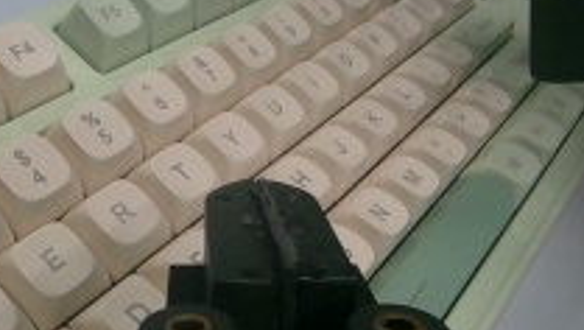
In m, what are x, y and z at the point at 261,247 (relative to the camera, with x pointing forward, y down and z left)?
(0.083, 0.011, 0.004)

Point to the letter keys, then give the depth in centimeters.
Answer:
[20,267], 10.2 centimeters

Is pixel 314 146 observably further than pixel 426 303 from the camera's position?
Yes

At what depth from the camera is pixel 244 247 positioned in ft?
0.270

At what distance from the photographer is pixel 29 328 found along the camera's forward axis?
98mm

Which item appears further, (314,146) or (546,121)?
(546,121)

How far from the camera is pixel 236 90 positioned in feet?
0.524

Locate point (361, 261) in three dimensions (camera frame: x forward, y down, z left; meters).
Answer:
(0.135, 0.021, -0.015)

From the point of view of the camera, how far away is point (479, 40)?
224 mm

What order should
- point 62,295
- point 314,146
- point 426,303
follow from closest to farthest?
1. point 62,295
2. point 426,303
3. point 314,146

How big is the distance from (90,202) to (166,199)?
1.7cm

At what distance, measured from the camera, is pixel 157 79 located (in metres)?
0.144

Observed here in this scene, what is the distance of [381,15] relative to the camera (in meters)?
0.213

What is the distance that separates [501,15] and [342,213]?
13.4cm

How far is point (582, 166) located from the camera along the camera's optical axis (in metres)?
0.209

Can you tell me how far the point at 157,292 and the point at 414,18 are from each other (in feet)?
0.472

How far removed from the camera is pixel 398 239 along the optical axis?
150mm

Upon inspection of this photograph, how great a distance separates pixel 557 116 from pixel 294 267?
16.2cm
